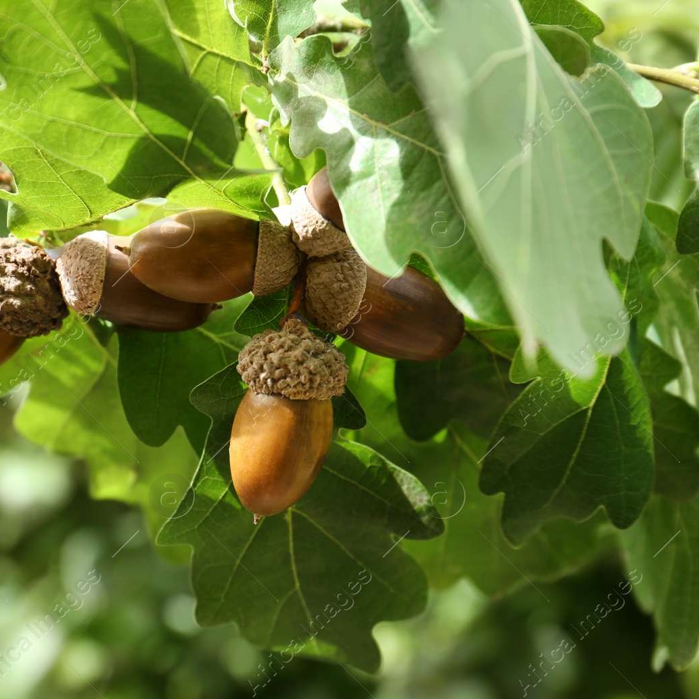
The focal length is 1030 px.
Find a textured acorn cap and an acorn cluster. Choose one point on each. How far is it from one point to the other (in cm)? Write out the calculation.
Textured acorn cap: pixel (292, 364), depth ≈ 15.8 cm
Acorn cluster: pixel (188, 298), depth ≈ 16.5 cm
Offset in the image plane ≈ 2.0 cm
Depth offset = 16.5 − 15.8 = 0.7 cm
Straight-line distance = √(offset in the image plane² + depth offset²) = √(2.0² + 0.7²) = 2.1 cm
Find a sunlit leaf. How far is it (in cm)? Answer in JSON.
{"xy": [303, 546], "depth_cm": 19.1}
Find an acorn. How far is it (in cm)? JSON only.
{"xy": [283, 416], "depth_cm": 15.8}
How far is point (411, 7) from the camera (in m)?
0.142
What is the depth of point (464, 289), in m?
0.142
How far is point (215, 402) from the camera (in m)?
0.171
